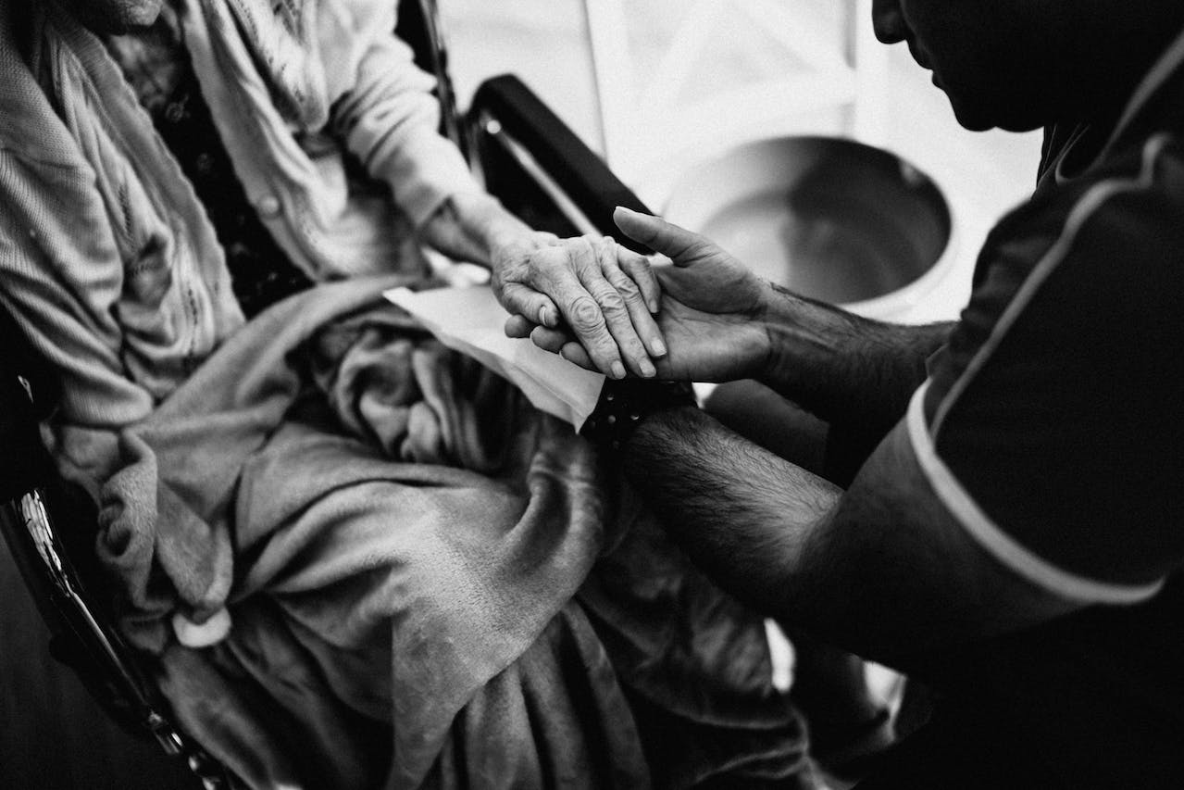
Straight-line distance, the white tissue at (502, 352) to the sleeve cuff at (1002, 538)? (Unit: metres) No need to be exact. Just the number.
0.42
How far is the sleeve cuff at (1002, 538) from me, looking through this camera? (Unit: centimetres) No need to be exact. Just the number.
69
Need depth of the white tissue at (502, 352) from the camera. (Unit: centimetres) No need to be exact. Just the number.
96
